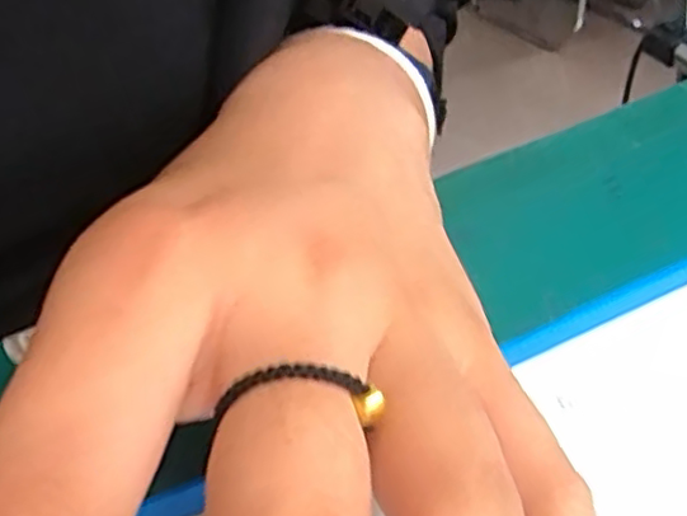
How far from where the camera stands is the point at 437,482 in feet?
0.295

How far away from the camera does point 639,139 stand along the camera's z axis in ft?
1.377

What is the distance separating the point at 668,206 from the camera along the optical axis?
409 millimetres

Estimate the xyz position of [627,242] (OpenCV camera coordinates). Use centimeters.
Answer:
(18.0, -1.0, 44.1)

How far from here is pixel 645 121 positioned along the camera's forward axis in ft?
1.363

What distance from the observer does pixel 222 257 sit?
11.4 centimetres

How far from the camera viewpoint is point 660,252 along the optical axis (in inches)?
16.41

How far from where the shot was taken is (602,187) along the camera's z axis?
0.454 meters

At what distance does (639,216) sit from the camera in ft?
1.412

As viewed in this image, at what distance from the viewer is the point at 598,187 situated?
1.495 ft
